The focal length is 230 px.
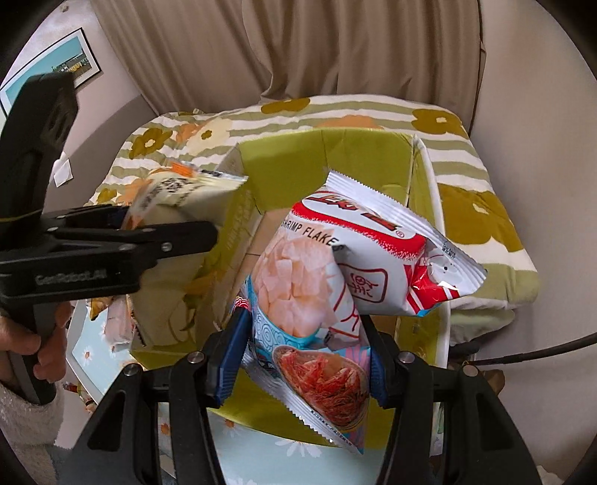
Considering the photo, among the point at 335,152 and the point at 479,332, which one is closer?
the point at 335,152

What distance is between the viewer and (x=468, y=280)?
88 millimetres

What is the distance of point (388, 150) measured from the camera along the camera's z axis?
270 mm

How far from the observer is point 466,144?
0.586m

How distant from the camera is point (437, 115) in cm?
70.1

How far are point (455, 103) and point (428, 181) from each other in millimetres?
1221

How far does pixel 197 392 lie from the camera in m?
0.062

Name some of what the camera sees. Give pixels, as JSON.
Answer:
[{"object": "black cable", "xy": [541, 353]}]

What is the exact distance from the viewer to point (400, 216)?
4.15 inches

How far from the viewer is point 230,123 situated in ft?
3.214

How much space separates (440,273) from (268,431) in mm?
133

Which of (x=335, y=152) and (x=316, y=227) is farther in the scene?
(x=335, y=152)

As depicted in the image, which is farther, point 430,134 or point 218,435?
point 430,134

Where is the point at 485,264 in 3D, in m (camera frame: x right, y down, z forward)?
(0.361, 0.020, 0.337)

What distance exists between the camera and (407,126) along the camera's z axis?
695 millimetres

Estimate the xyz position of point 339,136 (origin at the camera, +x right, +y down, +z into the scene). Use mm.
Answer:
(54, -158, 276)

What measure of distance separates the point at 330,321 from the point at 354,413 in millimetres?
47

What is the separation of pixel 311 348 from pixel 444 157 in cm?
75.3
